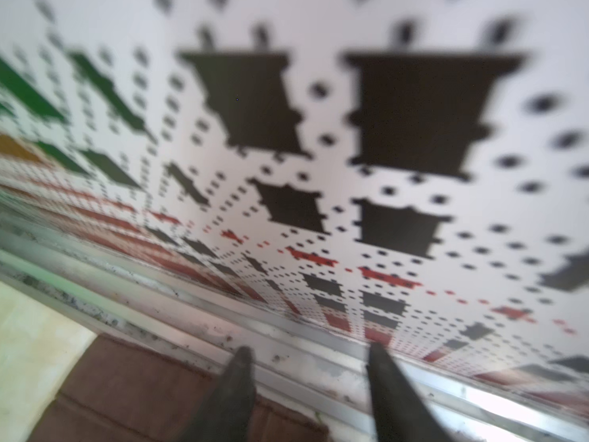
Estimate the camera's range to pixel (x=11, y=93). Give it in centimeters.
Approx. 8.7 cm.
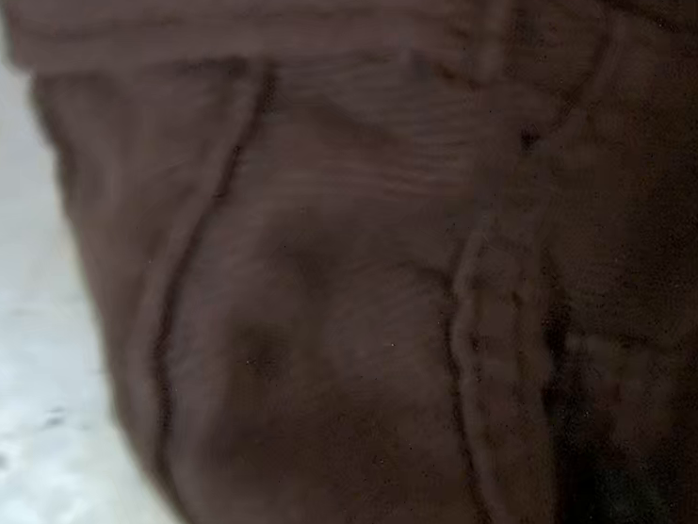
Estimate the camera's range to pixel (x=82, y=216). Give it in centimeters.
Approx. 9.6 cm.
